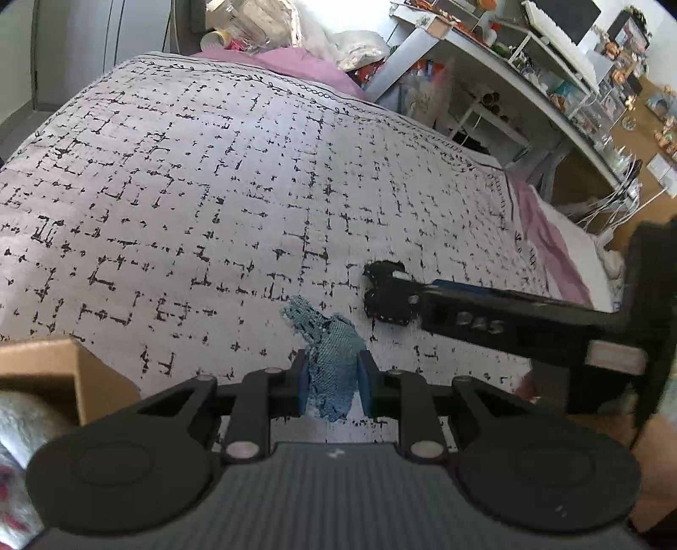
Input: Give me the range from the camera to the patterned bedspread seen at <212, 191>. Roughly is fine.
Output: 27 cm
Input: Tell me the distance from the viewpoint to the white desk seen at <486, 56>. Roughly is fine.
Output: 46 cm
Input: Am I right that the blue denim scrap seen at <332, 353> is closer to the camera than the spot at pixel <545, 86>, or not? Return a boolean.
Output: true
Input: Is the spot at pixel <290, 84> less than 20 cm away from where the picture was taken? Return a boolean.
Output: false
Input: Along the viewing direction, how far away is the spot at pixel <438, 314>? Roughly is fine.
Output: 15 cm
